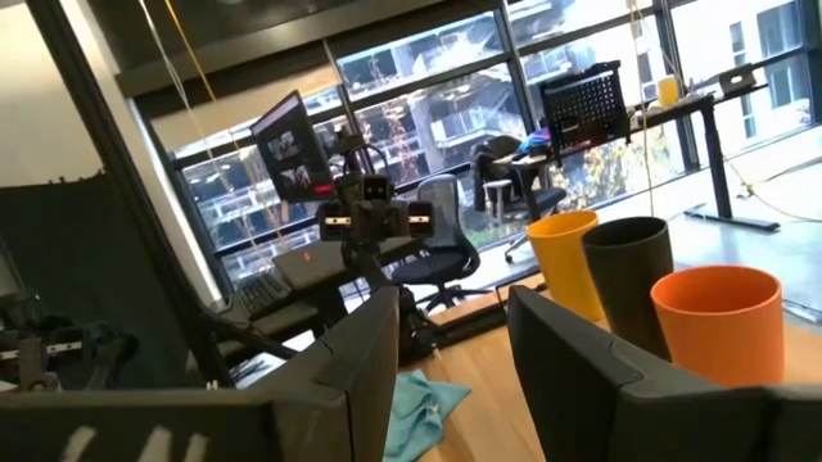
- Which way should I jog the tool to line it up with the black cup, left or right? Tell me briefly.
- Easy: right.
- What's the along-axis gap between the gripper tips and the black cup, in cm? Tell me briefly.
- 24.8 centimetres from the fingertips.
